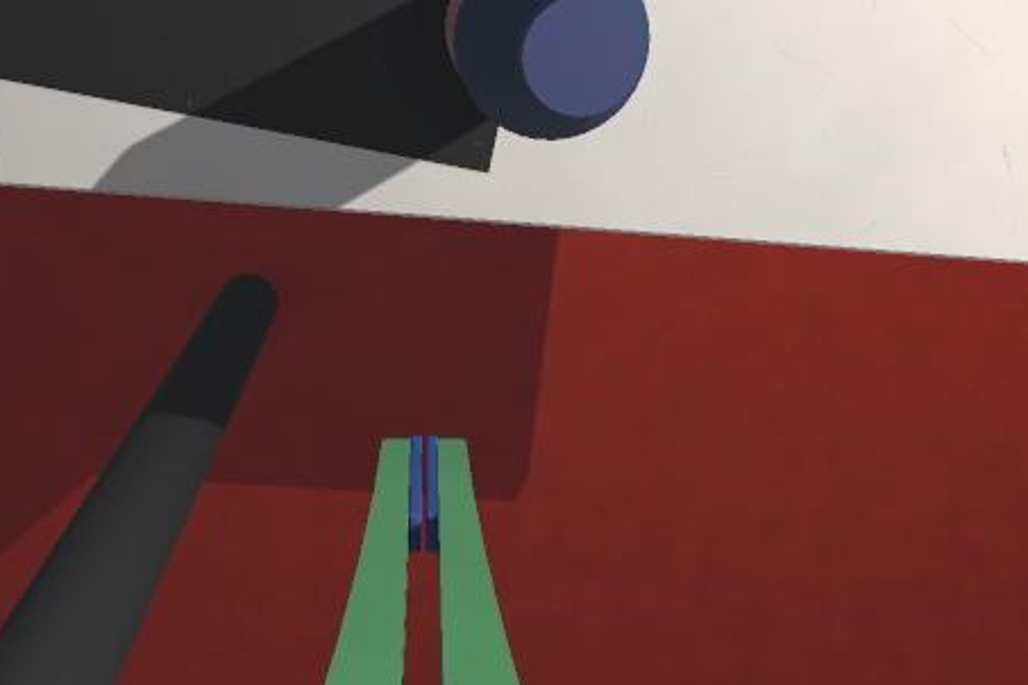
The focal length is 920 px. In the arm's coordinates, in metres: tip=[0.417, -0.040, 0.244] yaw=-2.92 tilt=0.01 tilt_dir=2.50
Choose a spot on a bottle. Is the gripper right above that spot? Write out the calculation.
Bottle: pixel (554, 46)
Where the gripper would land: (420, 166)
Offset right in the picture: about 0.033 m
Offset up in the picture: about 0.063 m
Picture right, in the arm's axes = (cos(yaw), sin(yaw)) = (cos(-2.92), sin(-2.92)) = (-0.976, -0.220)
Picture up, in the arm's axes = (-sin(yaw), cos(yaw)) = (0.220, -0.976)
Move = offset right * picture right + offset up * picture up = 0.033 * (-0.976, -0.220) + 0.063 * (0.220, -0.976) = (-0.018, -0.069) m
Goal = tip + move = (0.417, -0.040) + (-0.018, -0.069) = (0.399, -0.109) m
Distance to move = sqrt((-0.018)^2 + (-0.069)^2) = 0.071 m
Lined up (within 0.02 m)? 0.071 >= 0.02, so no
